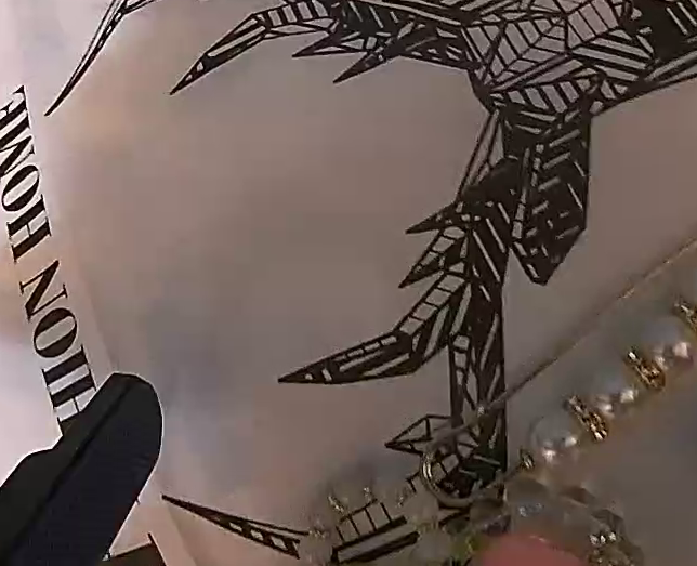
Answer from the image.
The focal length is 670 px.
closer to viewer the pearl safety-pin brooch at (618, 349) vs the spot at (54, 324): The pearl safety-pin brooch at (618, 349).
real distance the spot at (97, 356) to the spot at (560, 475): 4 in.
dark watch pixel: Can't see any dark watch.
